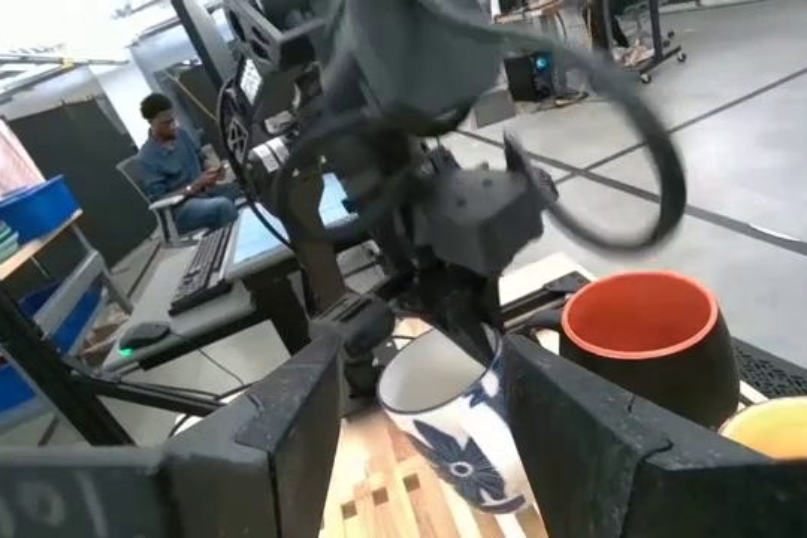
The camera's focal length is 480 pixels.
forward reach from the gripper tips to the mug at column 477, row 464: 12.7 centimeters
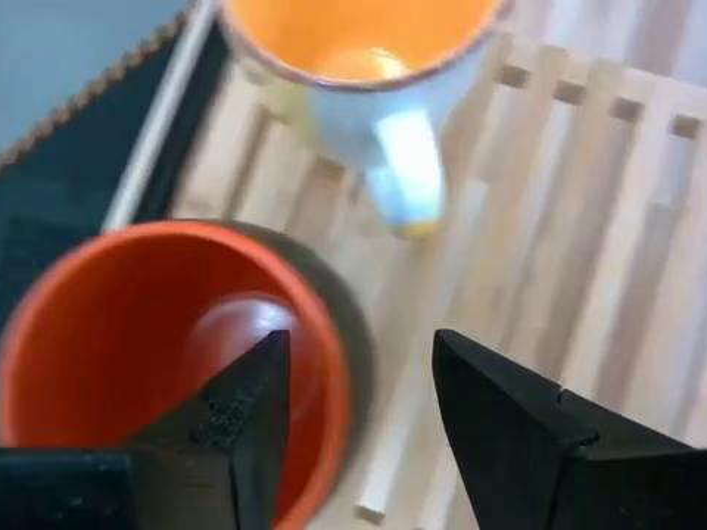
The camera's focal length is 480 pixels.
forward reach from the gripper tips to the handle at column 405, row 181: 3.8 centimeters
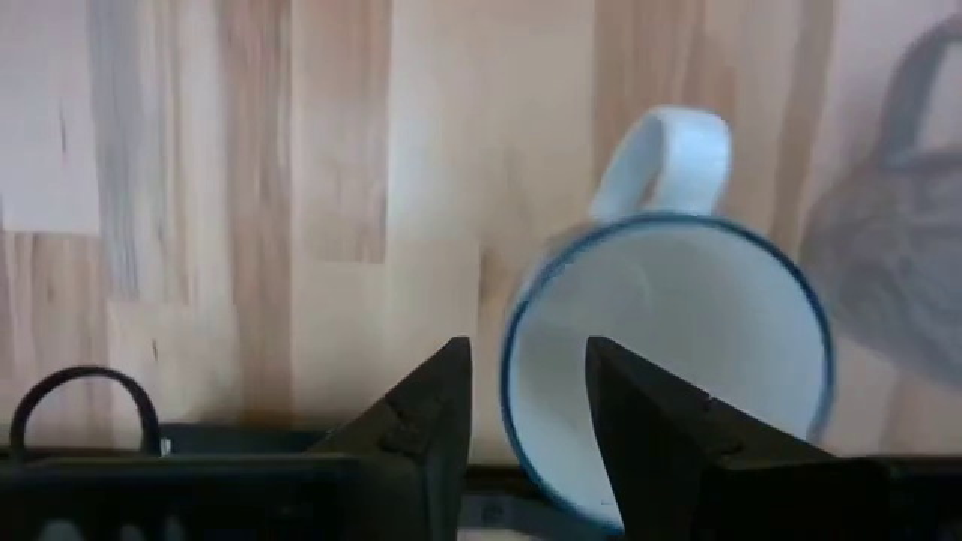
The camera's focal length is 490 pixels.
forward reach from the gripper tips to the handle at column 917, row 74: 13.8 centimeters
